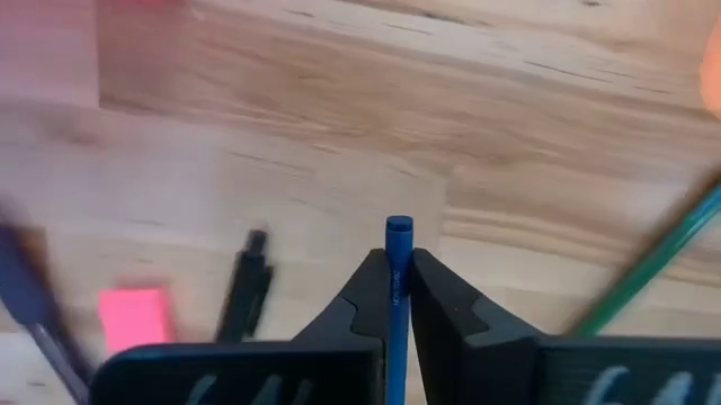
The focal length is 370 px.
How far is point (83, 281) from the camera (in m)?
0.131
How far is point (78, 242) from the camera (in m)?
0.128
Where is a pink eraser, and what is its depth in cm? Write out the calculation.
Position in the image: (133, 313)
Endpoints: (101, 323), (171, 308)
Size in pixels = sqrt((171 - 101)^2 + (323 - 308)^2) = 72 px
True size ≈ 2.7 cm
Depth = focal length * true size / size in pixels = 370 * 2.7 / 72 = 13.9 cm
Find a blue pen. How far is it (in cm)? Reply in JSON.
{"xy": [397, 241], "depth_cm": 10.2}
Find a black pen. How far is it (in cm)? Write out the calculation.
Position in the image: (242, 286)
Endpoints: (230, 283), (266, 293)
Size in pixels = sqrt((266 - 230)^2 + (293 - 283)^2) = 37 px
True size ≈ 1.3 cm
Depth = focal length * true size / size in pixels = 370 * 1.3 / 37 = 13.0 cm
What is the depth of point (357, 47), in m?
0.116
